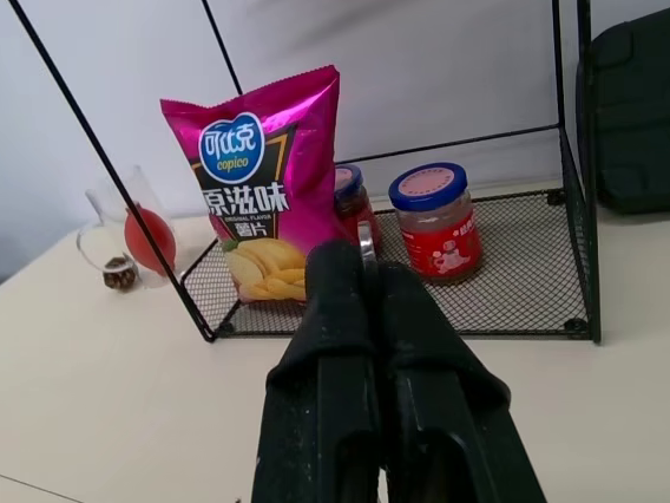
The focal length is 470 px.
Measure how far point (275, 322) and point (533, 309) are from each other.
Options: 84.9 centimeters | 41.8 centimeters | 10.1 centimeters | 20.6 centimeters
20.6 centimeters
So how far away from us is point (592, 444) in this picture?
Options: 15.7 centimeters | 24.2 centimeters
24.2 centimeters
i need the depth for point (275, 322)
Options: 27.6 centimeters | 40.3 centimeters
40.3 centimeters
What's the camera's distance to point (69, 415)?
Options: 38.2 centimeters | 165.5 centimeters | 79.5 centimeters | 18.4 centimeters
38.2 centimeters
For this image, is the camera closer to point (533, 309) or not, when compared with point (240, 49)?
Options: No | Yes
Yes
